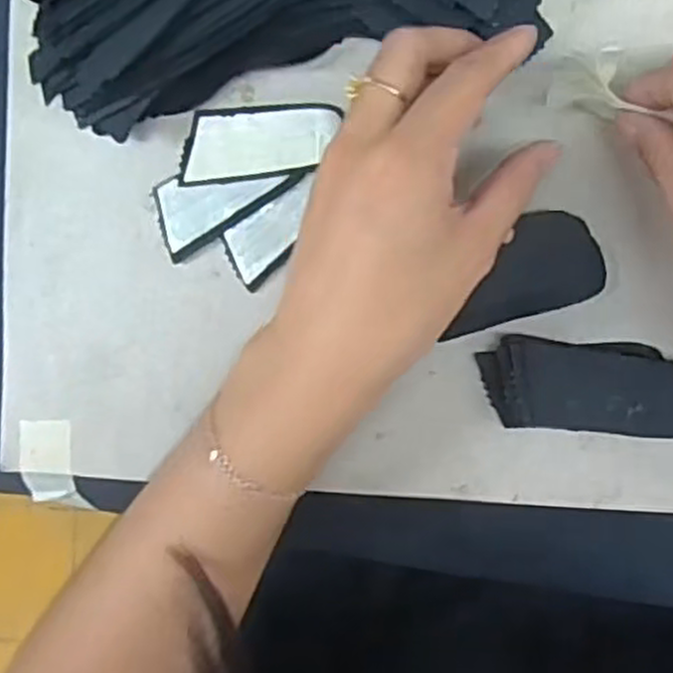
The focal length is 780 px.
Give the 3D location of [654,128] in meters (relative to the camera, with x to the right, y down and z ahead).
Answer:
(0.119, -0.077, 0.273)

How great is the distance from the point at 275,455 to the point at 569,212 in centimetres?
15.8

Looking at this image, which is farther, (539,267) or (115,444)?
(115,444)

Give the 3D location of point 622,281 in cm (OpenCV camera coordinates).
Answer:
(12.3, -2.4, 32.1)

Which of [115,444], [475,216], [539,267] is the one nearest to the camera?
[475,216]

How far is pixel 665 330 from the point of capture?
319mm

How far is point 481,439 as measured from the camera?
13.28 inches

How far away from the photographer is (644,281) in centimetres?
32.0

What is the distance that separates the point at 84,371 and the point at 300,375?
0.137 metres

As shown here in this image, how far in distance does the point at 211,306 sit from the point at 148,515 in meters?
0.090

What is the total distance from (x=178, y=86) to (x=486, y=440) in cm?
19.9

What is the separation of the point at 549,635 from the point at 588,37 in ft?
0.924

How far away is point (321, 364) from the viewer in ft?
0.858

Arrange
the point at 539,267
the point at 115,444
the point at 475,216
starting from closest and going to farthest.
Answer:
the point at 475,216 < the point at 539,267 < the point at 115,444

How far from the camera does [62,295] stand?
0.360m

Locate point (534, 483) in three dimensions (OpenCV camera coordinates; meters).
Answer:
(0.086, 0.062, 0.334)

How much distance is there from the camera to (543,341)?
0.315m

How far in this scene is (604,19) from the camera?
0.309m

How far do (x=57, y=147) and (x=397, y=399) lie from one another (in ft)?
0.615

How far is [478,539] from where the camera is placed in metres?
0.361

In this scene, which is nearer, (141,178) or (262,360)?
(262,360)

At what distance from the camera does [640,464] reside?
328 mm

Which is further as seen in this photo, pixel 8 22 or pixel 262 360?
pixel 8 22
